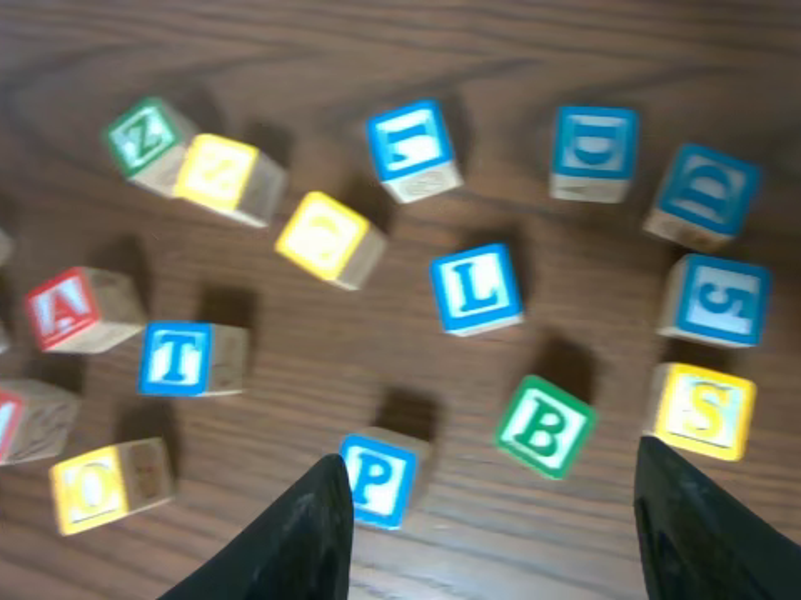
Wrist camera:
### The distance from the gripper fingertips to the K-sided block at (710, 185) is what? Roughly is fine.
16 cm

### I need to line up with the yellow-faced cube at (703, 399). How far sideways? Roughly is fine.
Right by 8 cm

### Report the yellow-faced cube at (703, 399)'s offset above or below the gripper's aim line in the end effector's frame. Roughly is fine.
Down by 4 cm

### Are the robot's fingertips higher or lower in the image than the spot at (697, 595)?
Higher

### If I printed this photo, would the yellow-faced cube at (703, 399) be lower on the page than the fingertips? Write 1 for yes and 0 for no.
0

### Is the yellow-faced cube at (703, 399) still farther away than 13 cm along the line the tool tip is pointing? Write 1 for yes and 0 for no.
0

